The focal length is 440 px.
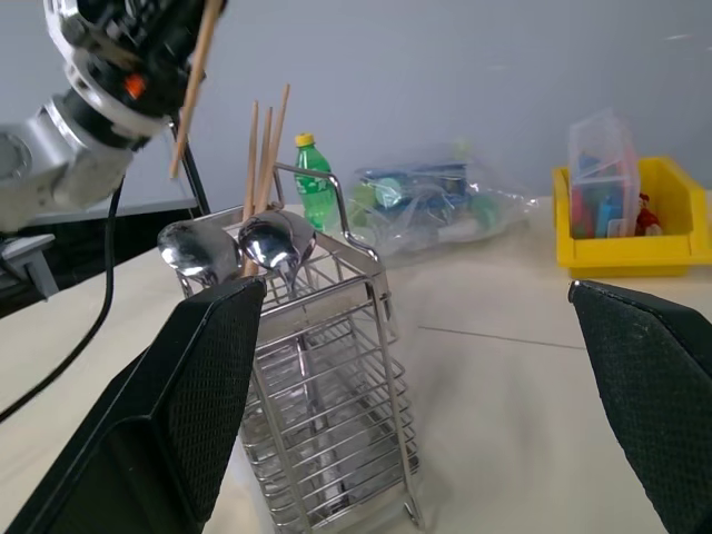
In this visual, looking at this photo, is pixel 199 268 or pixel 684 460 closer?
pixel 684 460

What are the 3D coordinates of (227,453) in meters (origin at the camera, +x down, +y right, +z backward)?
(0.033, -0.022, -0.076)

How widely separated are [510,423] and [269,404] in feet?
0.568

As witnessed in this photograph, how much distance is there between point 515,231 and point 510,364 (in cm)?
28.2

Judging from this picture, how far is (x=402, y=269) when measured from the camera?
21.17 inches

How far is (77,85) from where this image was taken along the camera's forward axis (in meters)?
0.251

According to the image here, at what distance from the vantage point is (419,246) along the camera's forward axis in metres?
0.521

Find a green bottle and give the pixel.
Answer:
(314,165)

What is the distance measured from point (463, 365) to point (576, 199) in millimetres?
196

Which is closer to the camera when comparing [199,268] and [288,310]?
[288,310]

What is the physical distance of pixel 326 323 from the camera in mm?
179

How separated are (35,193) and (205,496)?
0.290 m

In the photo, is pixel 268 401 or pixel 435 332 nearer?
pixel 268 401

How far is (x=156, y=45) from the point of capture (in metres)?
0.232

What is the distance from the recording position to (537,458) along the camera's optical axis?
0.249 m

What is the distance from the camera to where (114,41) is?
224mm

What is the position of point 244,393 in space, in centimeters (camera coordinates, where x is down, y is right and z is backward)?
(2.5, -2.1, -8.7)

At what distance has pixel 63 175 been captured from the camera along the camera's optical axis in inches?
11.10
